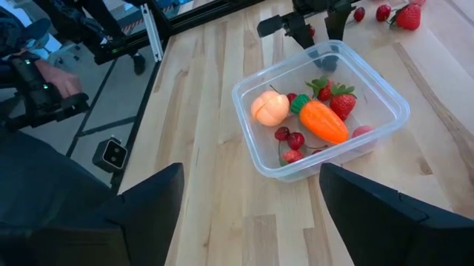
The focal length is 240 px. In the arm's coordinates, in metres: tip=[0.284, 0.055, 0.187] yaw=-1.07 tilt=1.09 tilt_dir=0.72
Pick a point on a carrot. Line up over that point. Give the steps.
Carrot: pixel (321, 121)
Spot straight below the gripper: (319, 260)
Gap right in the image ≈ 0.039 m
Gap up in the image ≈ 0.148 m
Image right, in the arm's axes = (cos(yaw), sin(yaw)) = (cos(-1.07), sin(-1.07)) = (0.480, -0.877)
Image up, in the arm's axes = (-sin(yaw), cos(yaw)) = (0.877, 0.480)
Move = gap right × image right + gap up × image up = 0.039 × (0.480, -0.877) + 0.148 × (0.877, 0.480) = (0.149, 0.037) m
Target = tip + move = (0.284, 0.055) + (0.149, 0.037) = (0.433, 0.092) m
Distance to move = √(0.149² + 0.037²) = 0.154 m
Lined up already (within 0.02 m)? 0.154 ≥ 0.02, so no
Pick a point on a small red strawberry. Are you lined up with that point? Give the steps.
Small red strawberry: pixel (344, 99)
Spot straight below the gripper: (319, 260)
Gap right in the image ≈ 0.075 m
Gap up in the image ≈ 0.180 m
Image right, in the arm's axes = (cos(yaw), sin(yaw)) = (cos(-1.07), sin(-1.07)) = (0.480, -0.877)
Image up, in the arm's axes = (-sin(yaw), cos(yaw)) = (0.877, 0.480)
Move = gap right × image right + gap up × image up = 0.075 × (0.480, -0.877) + 0.180 × (0.877, 0.480) = (0.194, 0.021) m
Target = tip + move = (0.284, 0.055) + (0.194, 0.021) = (0.478, 0.076) m
Distance to move = √(0.194² + 0.021²) = 0.195 m
Lined up (within 0.02 m)? 0.195 ≥ 0.02, so no
